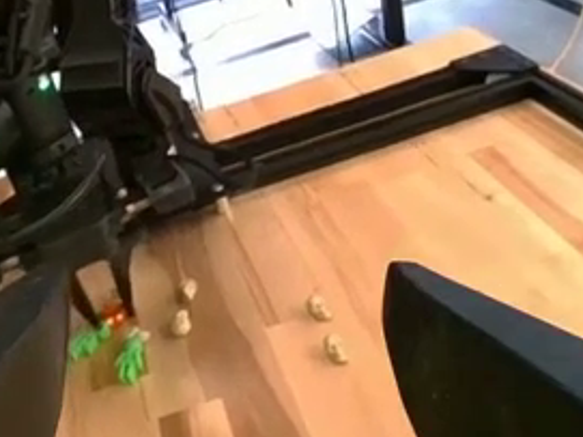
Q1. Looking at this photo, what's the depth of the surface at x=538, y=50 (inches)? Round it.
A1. Somewhere near 103 in.

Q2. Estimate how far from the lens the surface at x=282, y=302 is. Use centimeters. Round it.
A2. The camera is 53 cm from the surface at x=282, y=302.

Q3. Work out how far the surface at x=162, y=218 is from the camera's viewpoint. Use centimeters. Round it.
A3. Maybe 64 cm.

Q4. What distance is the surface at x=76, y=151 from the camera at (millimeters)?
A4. Its depth is about 452 mm.

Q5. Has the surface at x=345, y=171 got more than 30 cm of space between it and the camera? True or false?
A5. true

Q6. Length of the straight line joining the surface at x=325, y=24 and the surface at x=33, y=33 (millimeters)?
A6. That's roughly 2769 mm.

